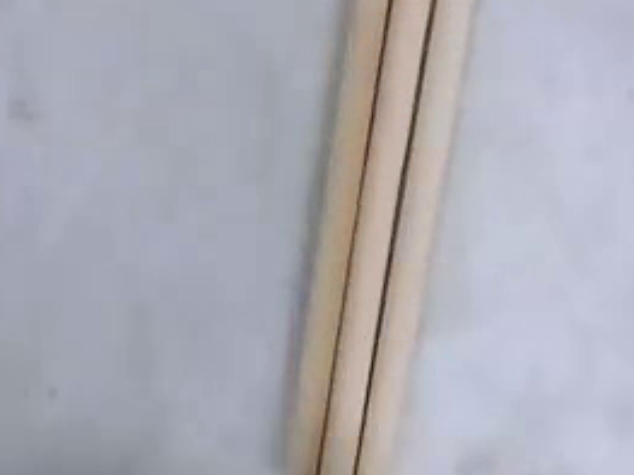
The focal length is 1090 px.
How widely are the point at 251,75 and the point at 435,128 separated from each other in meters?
0.032

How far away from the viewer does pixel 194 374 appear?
0.624 feet

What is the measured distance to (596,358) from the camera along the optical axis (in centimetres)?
17.7

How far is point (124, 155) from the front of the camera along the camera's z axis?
189mm

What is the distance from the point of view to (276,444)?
0.189 metres

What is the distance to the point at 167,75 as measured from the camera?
0.187 meters

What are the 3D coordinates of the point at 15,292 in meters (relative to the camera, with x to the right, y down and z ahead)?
(-0.054, 0.010, 0.195)

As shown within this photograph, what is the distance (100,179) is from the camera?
19.0 centimetres

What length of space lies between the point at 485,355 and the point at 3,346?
87 millimetres

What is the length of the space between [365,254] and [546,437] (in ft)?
0.141

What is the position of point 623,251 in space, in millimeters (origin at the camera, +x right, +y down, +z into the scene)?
(49, 2, 174)

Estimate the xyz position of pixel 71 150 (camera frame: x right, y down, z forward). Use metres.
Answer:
(-0.042, -0.015, 0.191)

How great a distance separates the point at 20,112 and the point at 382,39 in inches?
2.52

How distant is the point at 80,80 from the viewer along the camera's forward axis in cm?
19.0

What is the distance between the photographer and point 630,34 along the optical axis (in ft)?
0.563

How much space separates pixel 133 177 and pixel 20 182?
2.1 centimetres

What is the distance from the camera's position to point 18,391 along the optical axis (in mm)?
197
